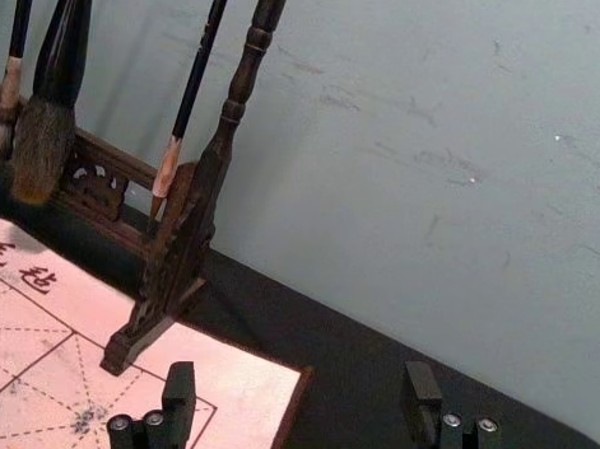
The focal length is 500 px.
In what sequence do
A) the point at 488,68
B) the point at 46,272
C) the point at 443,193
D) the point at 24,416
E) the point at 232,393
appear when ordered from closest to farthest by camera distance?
the point at 24,416 → the point at 232,393 → the point at 46,272 → the point at 488,68 → the point at 443,193

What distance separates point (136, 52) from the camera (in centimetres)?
41.5

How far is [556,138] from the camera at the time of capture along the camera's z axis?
364mm

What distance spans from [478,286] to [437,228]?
0.191ft

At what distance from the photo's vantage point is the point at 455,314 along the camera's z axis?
0.42 meters

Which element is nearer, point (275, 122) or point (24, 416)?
point (24, 416)

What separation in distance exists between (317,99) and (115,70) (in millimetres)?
179

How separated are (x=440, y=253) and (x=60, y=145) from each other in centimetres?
28.8

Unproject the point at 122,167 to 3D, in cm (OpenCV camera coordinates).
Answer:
(-11.0, -3.6, 30.5)

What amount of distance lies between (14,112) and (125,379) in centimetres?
18.4

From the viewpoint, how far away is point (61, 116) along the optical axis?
0.28 meters

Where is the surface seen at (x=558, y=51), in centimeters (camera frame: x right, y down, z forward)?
(17.6, -11.8, 34.7)

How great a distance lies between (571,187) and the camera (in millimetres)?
371

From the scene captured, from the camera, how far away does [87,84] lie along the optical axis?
1.417 feet

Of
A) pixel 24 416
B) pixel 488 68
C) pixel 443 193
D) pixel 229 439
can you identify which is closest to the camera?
pixel 24 416

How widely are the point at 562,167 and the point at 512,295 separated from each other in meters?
0.11

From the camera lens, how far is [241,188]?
42.9 cm

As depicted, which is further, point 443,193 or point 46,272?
point 443,193

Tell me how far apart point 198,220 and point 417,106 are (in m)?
0.19

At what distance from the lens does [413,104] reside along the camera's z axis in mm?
379

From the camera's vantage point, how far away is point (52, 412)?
0.26 meters

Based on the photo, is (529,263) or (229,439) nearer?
(229,439)

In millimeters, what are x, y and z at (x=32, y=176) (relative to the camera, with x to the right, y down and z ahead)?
(-163, -30, 297)
